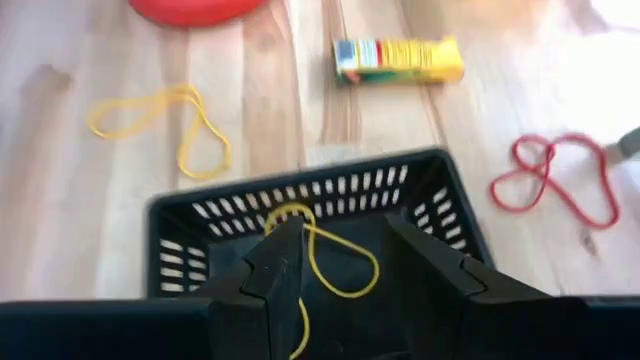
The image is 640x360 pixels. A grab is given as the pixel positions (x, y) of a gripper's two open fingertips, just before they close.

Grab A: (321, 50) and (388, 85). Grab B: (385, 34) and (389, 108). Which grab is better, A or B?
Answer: B

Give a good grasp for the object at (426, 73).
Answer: [[399, 102], [401, 37]]

